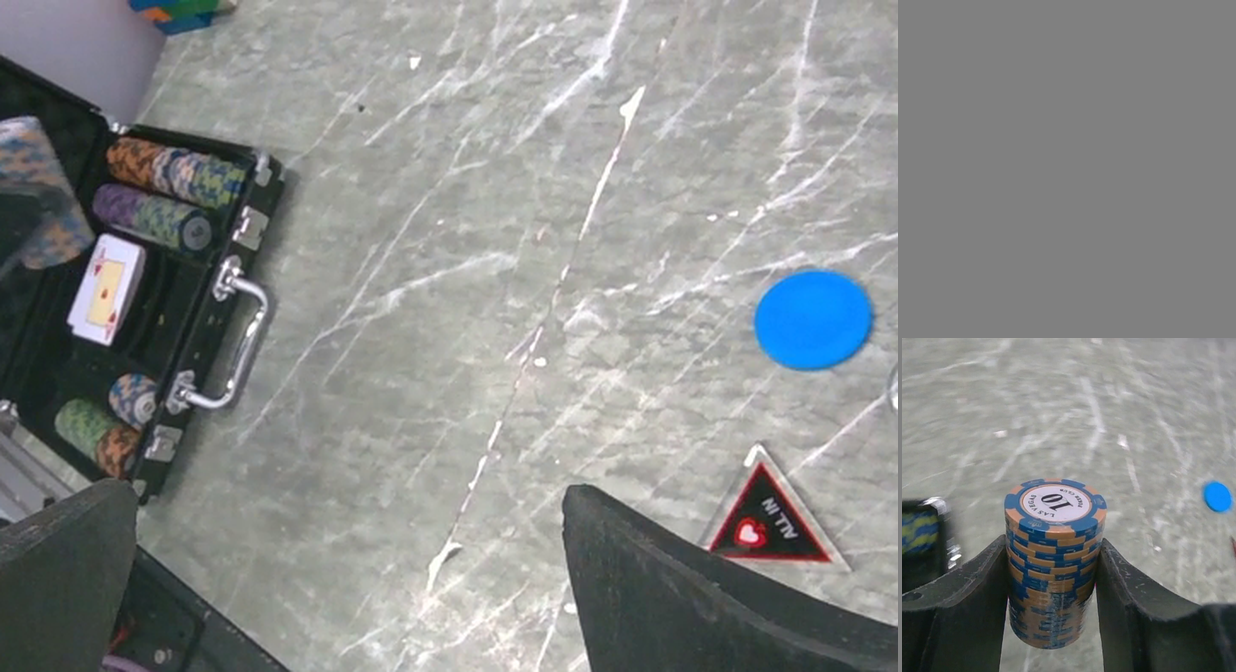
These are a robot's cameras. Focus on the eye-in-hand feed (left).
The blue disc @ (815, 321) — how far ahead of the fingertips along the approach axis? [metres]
It's 0.183 m.
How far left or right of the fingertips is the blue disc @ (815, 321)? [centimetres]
22.2 cm right, more or less.
